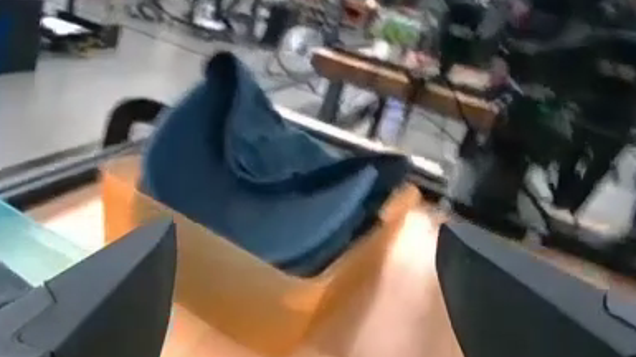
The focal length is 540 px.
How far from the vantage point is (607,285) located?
636 mm

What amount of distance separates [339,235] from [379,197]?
0.238ft

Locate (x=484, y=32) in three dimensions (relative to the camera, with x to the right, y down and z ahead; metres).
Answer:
(0.156, -0.138, 0.514)

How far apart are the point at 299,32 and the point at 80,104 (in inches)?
96.46

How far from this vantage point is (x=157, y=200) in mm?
362

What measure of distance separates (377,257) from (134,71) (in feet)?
12.390

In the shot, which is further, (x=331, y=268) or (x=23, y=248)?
(x=331, y=268)

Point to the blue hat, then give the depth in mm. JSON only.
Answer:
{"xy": [258, 176], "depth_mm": 461}

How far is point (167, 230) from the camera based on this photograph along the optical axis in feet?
0.314

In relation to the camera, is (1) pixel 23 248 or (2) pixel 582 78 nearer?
(1) pixel 23 248

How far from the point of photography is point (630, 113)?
1.580ft

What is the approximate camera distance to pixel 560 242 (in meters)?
0.684

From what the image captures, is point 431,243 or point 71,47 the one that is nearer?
point 431,243

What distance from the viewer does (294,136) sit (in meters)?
0.516

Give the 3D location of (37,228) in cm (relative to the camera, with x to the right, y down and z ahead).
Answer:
(-15.6, 2.8, 28.4)

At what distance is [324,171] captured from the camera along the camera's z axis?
0.454 metres

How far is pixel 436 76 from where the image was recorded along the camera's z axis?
173.9cm

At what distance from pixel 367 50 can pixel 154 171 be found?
5.689 ft
